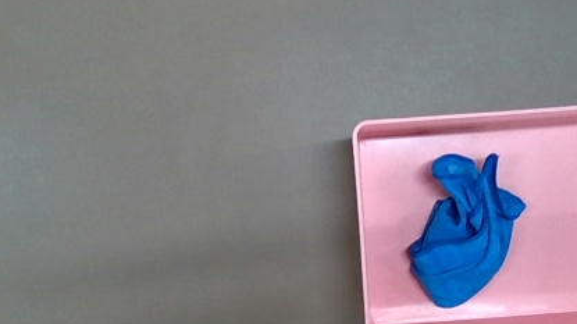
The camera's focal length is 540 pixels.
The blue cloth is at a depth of 57.3 cm.
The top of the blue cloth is 4.2 cm above the table.
